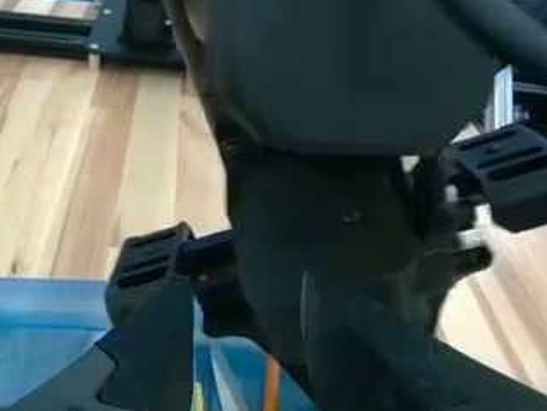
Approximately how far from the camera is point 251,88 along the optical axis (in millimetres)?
124

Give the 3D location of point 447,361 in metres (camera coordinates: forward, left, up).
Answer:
(0.073, -0.021, -0.019)

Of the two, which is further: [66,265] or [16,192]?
[16,192]

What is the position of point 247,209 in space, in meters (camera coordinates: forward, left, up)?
(0.148, 0.007, -0.001)

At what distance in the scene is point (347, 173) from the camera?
0.145 metres

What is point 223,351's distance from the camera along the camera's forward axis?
31.3cm

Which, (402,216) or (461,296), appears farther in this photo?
(461,296)

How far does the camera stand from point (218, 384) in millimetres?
299

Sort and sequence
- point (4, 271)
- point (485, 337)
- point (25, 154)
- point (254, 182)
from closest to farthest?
point (254, 182)
point (4, 271)
point (485, 337)
point (25, 154)

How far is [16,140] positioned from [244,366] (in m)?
0.287

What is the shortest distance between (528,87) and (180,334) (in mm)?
698

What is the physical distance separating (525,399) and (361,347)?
0.021 meters

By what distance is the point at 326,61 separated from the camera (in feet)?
0.397

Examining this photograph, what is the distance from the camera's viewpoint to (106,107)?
522 millimetres

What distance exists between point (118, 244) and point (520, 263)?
0.997 feet

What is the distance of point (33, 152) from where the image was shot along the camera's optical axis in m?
0.442

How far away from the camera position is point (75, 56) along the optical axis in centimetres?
58.3

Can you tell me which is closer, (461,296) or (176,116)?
(461,296)

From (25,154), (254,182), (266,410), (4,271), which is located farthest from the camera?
(25,154)

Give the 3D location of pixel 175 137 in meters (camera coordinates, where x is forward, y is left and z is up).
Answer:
(0.503, 0.091, 0.062)

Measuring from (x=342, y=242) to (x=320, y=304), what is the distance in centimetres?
5.3

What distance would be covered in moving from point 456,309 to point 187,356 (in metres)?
0.347

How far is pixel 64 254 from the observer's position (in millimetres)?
362
